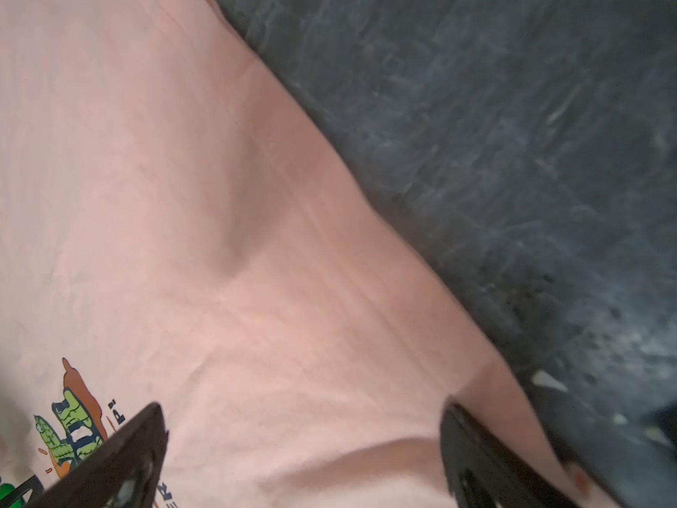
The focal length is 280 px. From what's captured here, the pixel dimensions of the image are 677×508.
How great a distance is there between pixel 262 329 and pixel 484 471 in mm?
85

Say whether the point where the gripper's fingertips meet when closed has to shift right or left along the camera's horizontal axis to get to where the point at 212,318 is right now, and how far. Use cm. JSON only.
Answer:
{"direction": "left", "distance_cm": 4.8}

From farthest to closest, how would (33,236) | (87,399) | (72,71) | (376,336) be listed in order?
(87,399), (33,236), (72,71), (376,336)

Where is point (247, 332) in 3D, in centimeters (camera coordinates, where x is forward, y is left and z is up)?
(12.4, 4.2, -3.3)

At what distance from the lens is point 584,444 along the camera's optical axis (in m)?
0.088

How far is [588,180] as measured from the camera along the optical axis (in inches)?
2.92

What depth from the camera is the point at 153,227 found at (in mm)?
130

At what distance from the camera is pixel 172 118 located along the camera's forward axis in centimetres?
11.1

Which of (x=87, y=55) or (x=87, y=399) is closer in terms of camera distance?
(x=87, y=55)

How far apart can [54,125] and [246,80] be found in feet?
0.437

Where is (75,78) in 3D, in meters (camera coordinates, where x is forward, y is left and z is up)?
(0.126, 0.130, 0.082)

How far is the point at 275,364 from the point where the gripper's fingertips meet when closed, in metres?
0.034

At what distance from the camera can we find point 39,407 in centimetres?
25.8

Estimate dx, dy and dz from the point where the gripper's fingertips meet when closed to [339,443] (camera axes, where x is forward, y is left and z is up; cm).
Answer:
(2.7, -1.2, -2.4)

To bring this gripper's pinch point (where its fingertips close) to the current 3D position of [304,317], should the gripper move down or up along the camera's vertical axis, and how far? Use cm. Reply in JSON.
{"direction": "up", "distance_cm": 2.7}

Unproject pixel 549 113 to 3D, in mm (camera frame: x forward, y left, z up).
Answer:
(73, -49, 31)

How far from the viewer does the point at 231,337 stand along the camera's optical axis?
0.420 feet

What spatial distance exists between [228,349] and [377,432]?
73 mm

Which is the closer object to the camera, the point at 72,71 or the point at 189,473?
the point at 72,71

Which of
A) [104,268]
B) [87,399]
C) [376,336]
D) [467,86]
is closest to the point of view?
[467,86]

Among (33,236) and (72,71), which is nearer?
(72,71)

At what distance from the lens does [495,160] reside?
79mm

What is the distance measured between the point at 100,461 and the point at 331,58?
4.61 inches

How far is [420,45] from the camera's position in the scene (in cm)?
7.8

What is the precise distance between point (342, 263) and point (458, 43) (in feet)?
0.214

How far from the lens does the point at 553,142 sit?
0.075m
